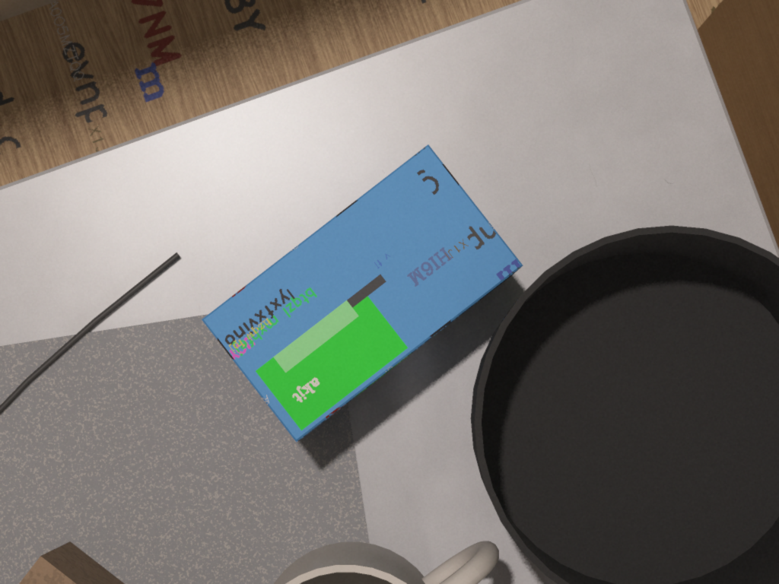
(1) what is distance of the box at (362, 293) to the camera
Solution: 81.5 centimetres
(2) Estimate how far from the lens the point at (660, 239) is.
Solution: 82.3 centimetres
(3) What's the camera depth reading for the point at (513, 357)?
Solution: 88.5 centimetres
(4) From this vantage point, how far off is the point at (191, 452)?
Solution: 88.5 centimetres
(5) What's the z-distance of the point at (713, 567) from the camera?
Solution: 88.0 centimetres
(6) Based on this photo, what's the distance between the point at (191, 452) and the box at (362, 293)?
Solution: 13.2 centimetres
